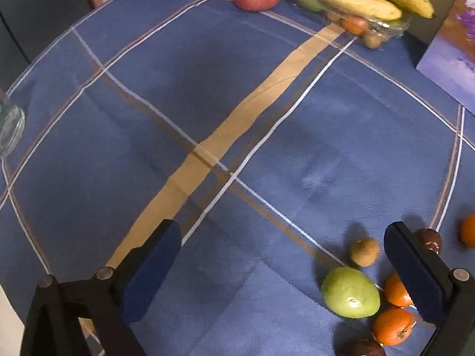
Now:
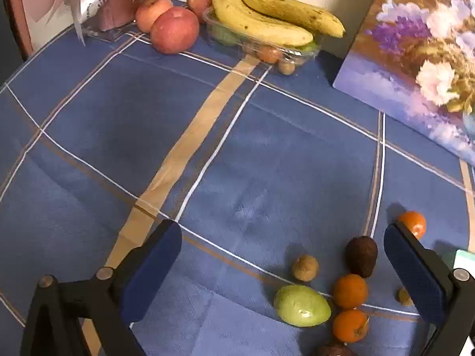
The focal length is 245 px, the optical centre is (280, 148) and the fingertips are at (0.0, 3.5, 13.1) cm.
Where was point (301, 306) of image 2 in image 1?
[352, 293]
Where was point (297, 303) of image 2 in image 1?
[349, 289]
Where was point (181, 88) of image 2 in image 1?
[260, 44]
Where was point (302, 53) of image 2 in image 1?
[390, 26]
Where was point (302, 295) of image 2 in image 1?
[356, 281]
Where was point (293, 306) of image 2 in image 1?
[343, 292]
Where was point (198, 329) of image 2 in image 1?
[230, 297]
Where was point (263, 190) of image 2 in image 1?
[335, 159]
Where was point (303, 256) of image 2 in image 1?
[366, 237]
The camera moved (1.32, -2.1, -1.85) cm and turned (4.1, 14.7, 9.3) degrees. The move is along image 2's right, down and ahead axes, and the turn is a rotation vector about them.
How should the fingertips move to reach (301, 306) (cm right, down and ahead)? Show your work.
Match in image 1: (352, 293)
Lens distortion: too large to triangulate
Depth ≈ 17.0 cm
Right of the camera ≈ 1.7 cm
Down from the camera ≈ 12.9 cm
From the fingertips = (right, down, depth) - fingertips = (1.7, 12.9, 17.0) - (0.0, 3.5, 13.1) = (1.7, 9.4, 3.9) cm
Between the fingers? no
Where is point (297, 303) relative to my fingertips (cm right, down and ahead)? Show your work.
Match in image 1: (349, 289)
Lens distortion: too large to triangulate
Depth ≈ 17.1 cm
Right of the camera ≈ 1.4 cm
Down from the camera ≈ 12.6 cm
From the fingertips = (right, down, depth) - fingertips = (1.4, 12.6, 17.1) - (0.0, 3.5, 13.1) = (1.4, 9.1, 4.0) cm
Between the fingers? no
